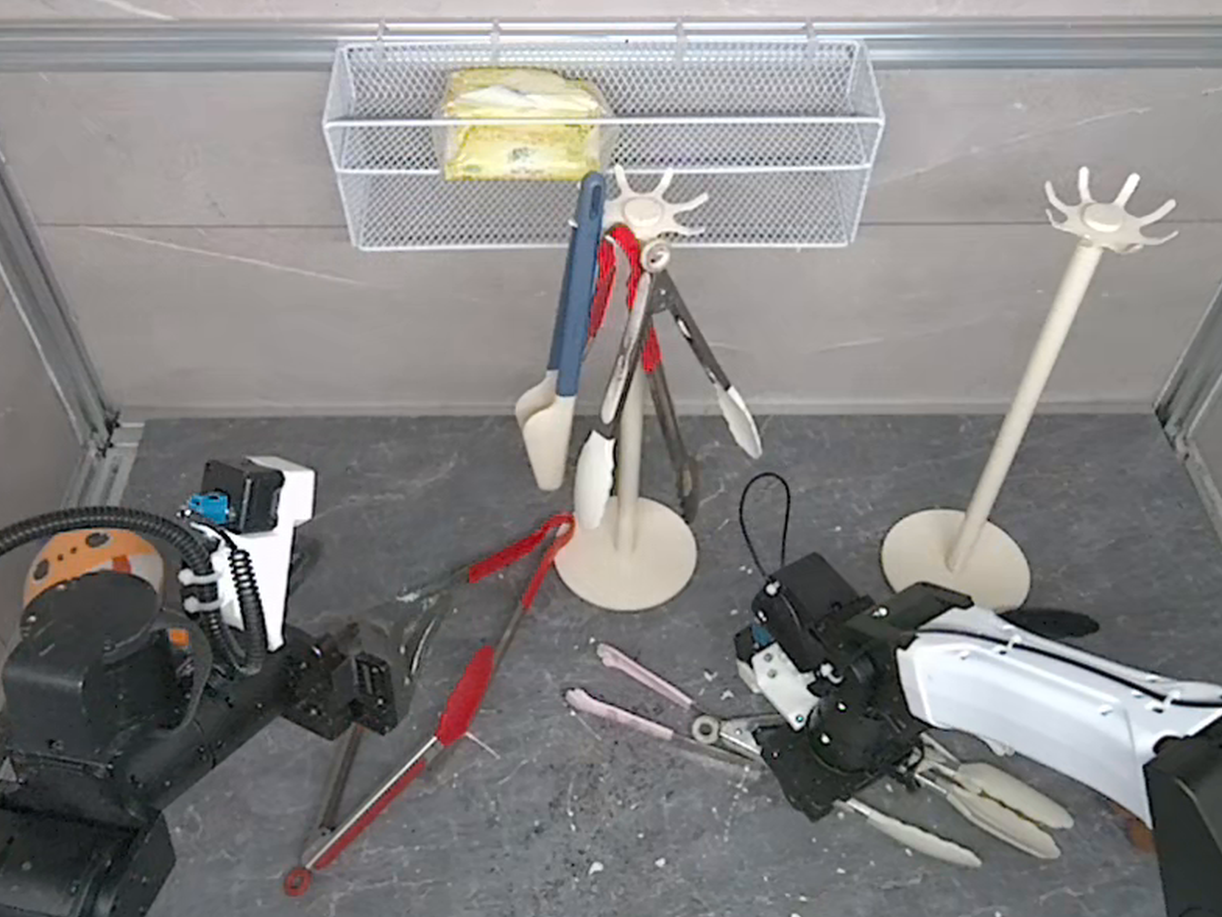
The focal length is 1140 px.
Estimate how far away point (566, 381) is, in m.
0.883
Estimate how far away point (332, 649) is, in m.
0.566
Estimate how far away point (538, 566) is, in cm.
109.0
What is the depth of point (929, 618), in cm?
67.9
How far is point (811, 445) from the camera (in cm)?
121.1
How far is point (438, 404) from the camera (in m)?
1.255
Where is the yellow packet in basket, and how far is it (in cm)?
(483, 92), 85.6 cm
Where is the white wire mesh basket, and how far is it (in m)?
(493, 142), 0.873 m
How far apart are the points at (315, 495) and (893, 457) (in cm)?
78.6
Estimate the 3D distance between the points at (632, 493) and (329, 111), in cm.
41.1
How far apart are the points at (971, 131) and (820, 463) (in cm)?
35.5
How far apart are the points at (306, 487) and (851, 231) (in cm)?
58.0
